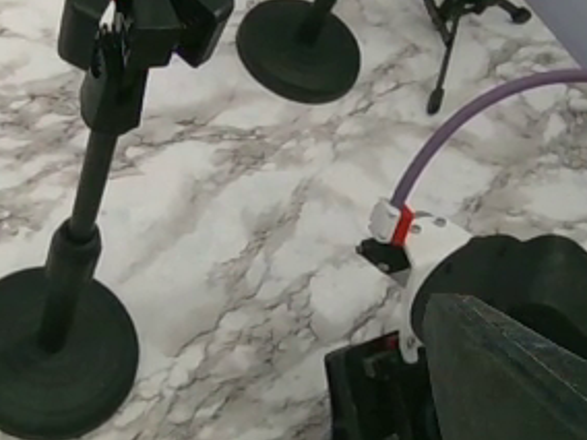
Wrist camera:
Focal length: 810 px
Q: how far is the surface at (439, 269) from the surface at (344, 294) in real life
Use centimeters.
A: 23.7 cm.
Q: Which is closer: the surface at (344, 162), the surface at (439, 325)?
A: The surface at (439, 325).
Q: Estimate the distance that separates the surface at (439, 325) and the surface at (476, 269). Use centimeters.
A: 19.9 cm.
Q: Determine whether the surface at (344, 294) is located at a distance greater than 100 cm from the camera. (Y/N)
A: N.
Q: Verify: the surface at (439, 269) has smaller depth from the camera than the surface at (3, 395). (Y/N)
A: Y.
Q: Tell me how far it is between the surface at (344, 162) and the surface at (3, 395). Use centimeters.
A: 32.4 cm.
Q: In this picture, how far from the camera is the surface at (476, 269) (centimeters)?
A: 33.5 cm.
